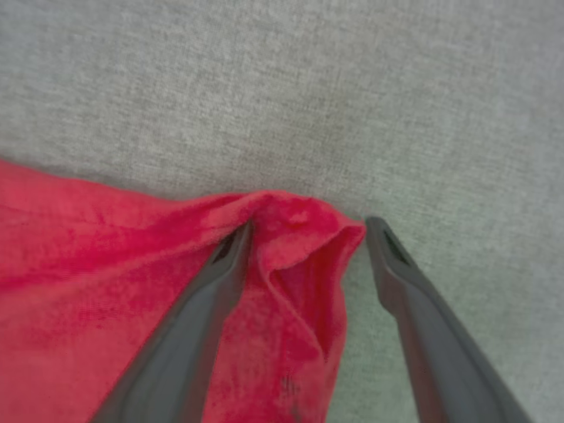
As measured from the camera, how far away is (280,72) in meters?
0.089

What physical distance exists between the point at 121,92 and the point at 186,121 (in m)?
0.021

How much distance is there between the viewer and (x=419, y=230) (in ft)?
0.329

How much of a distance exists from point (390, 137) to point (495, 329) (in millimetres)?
88

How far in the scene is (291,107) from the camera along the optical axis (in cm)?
9.0

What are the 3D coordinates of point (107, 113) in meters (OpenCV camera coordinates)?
(-0.054, -0.030, 0.092)

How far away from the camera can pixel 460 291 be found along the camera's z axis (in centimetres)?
10.6

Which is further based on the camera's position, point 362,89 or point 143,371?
point 362,89

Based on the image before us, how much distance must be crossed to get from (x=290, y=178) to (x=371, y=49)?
0.048 metres

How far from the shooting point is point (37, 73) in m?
0.089

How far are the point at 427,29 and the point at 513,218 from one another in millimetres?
75

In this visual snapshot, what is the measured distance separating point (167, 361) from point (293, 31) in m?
0.095

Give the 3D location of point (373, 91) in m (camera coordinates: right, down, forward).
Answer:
(0.029, -0.039, 0.090)

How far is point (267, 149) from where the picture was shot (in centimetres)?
9.3

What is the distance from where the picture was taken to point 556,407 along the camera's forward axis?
0.119 metres

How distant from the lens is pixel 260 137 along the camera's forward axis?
0.092 metres

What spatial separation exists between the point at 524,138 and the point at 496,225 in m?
0.033

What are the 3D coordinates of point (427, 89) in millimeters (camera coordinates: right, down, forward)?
(48, -41, 91)

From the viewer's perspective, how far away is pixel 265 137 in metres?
0.092

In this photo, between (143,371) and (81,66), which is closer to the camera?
(143,371)
